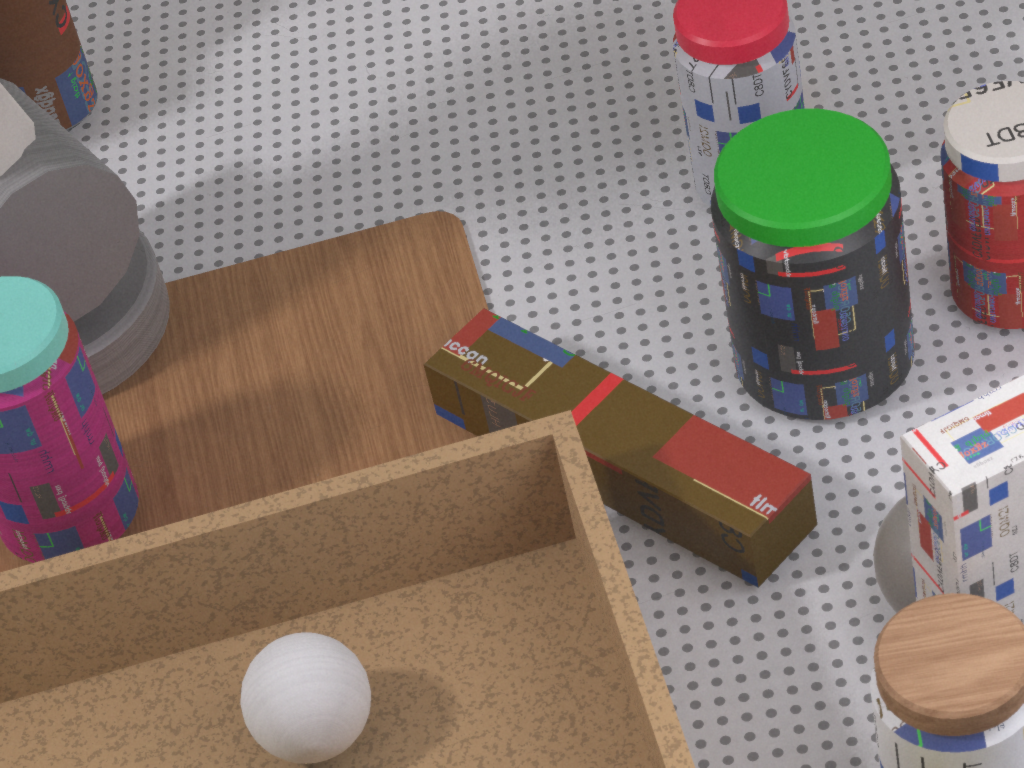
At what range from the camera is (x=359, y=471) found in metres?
1.31

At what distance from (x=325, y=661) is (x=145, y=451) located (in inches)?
8.85

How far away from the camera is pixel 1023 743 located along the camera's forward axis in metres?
1.15

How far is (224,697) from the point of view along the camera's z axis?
1.33 m

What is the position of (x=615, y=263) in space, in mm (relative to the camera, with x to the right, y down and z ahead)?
(52, -61, 1488)

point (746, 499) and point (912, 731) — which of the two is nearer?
point (912, 731)

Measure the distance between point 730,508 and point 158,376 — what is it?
328mm

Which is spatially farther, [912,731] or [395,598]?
[395,598]

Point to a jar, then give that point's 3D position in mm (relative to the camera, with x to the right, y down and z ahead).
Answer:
(813, 263), at (134, -54, 1310)

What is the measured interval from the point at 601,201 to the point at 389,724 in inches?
13.50

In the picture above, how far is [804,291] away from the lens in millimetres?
1324

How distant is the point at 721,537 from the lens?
1318 mm

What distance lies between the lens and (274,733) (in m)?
1.26

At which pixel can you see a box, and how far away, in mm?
(631, 446), 1347 mm

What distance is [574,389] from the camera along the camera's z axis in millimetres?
1377

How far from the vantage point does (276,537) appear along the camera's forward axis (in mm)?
1313

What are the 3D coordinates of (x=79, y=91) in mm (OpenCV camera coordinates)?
(-237, -160, 1617)

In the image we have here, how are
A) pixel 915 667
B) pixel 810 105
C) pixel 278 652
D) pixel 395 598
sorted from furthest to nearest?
pixel 810 105 → pixel 395 598 → pixel 278 652 → pixel 915 667

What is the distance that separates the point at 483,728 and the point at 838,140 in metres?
0.31
